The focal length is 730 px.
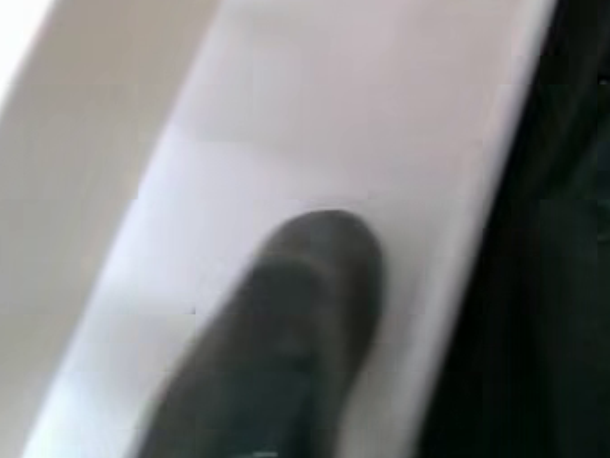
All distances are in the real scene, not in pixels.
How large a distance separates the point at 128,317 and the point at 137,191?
2.4cm

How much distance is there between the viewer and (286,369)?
66 millimetres

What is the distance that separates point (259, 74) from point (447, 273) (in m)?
0.07

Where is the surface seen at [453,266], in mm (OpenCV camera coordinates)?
(18, 5, 89)

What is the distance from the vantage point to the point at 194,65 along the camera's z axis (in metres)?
0.15

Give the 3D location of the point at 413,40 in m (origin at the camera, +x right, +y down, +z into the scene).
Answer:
(0.021, -0.036, 0.136)

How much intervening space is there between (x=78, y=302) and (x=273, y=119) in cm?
4.8

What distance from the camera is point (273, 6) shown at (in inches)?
5.88

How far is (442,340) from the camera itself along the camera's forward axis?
0.09 metres

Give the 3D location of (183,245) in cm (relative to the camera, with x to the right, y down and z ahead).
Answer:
(-2.2, 0.3, 13.7)

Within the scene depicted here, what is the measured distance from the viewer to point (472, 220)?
0.10 metres

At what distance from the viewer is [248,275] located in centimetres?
7.8

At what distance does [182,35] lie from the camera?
14.5 cm

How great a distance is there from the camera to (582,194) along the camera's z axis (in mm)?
91

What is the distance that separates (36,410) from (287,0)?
0.09 m

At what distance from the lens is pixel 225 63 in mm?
148
